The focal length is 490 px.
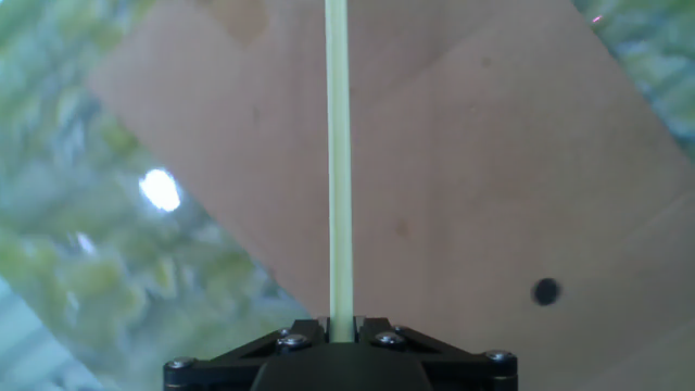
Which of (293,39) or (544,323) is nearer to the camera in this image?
(293,39)

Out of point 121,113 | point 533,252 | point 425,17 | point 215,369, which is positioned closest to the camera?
point 215,369

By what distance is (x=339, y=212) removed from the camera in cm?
17.7

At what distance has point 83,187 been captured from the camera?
0.361 m

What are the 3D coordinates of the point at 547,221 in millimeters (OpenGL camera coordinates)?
(146, -22, -364)

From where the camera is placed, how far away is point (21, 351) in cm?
40.5

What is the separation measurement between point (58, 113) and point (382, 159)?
9.07 inches

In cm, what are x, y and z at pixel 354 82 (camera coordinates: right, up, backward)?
(0.3, 7.4, -33.4)

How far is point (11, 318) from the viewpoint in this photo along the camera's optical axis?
1.301 ft

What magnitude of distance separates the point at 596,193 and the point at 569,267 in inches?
2.39

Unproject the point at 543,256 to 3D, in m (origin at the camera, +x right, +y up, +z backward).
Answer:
(0.146, -0.050, -0.374)

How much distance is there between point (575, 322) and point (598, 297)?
2.7cm

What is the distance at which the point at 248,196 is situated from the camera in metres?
0.360

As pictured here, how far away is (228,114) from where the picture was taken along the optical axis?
0.342m

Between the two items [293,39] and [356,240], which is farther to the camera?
[356,240]

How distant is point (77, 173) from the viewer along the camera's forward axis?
0.358 m

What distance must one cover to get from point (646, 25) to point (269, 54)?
250 mm

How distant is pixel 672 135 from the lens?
34.6cm

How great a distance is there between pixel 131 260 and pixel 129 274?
0.013m

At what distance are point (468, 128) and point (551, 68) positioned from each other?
0.216ft

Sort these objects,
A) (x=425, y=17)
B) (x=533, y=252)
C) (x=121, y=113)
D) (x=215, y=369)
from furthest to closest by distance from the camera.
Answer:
(x=533, y=252)
(x=121, y=113)
(x=425, y=17)
(x=215, y=369)

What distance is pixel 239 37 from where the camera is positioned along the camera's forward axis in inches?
12.87

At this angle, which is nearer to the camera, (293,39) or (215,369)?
(215,369)
